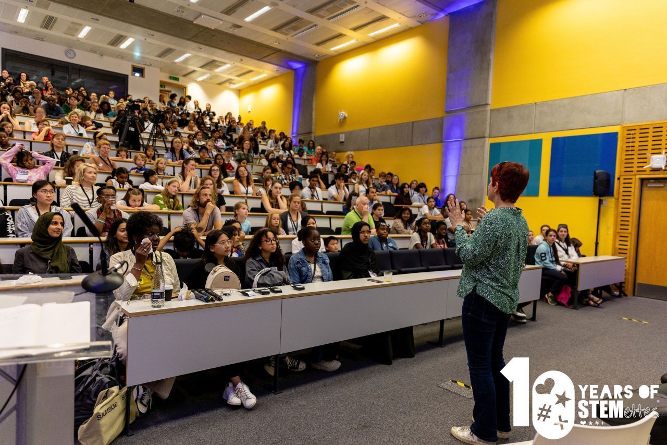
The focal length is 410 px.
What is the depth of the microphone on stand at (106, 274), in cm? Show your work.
Edge pixels: (78, 203), (89, 292)
Real span ~ 25.4 cm
Span in the image = sqrt((89 - 78)**2 + (292 - 203)**2) = 90 px
Distance = focal length * real span / span in the image = 410 * 25.4 / 90 = 115.7 cm
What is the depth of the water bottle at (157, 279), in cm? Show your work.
Edge pixels: (155, 252), (155, 307)
Real span ~ 32.6 cm
Span in the image = 307 - 252 = 55 px
Distance = focal length * real span / span in the image = 410 * 32.6 / 55 = 243.0 cm
